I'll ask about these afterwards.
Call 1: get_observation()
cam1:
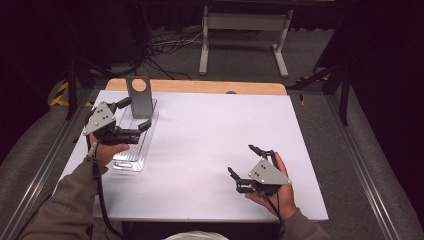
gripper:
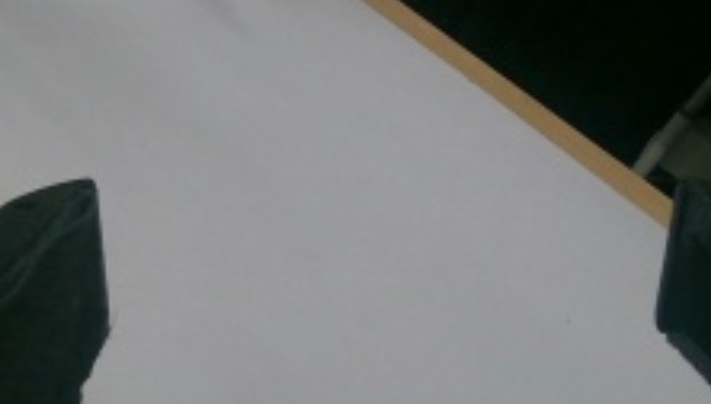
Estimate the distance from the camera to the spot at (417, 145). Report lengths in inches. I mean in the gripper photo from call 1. 15.5 inches.
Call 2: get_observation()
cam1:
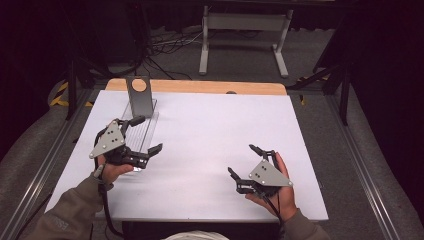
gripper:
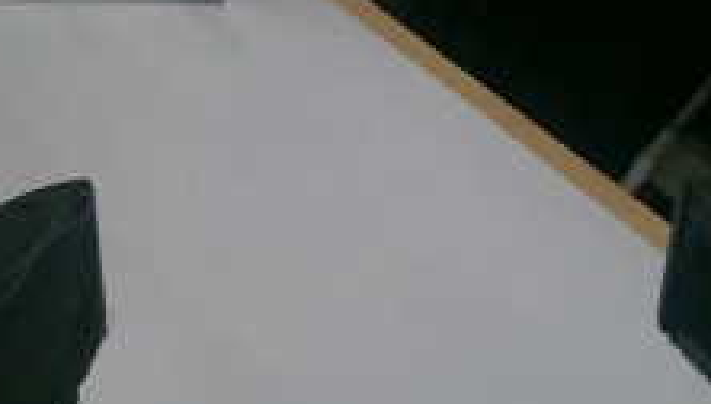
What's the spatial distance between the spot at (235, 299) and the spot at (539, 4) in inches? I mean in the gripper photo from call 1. 61.1 inches.
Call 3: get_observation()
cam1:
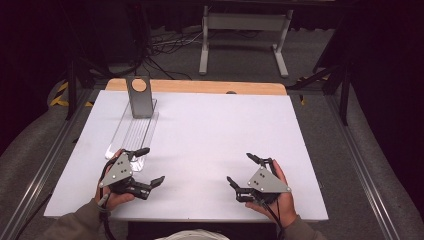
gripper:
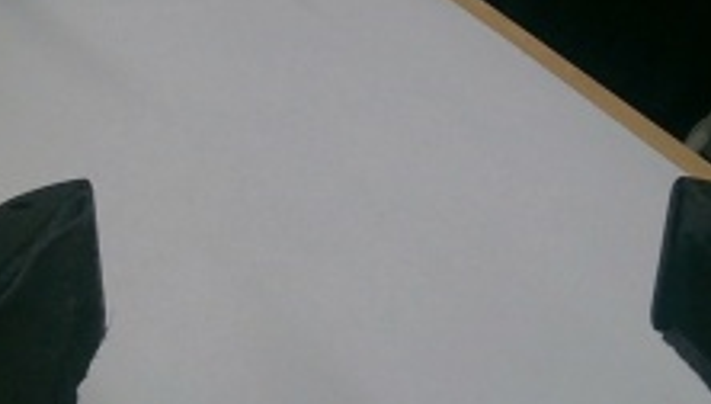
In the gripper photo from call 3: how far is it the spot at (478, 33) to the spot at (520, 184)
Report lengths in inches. 6.7 inches.
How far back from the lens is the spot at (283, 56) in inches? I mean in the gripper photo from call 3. 14.1 inches.
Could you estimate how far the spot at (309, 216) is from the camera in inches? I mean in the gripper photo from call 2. 12.6 inches.
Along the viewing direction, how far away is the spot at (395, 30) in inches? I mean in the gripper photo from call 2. 23.8 inches.
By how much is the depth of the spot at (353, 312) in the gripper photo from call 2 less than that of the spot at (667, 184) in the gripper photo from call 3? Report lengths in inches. 5.4 inches.
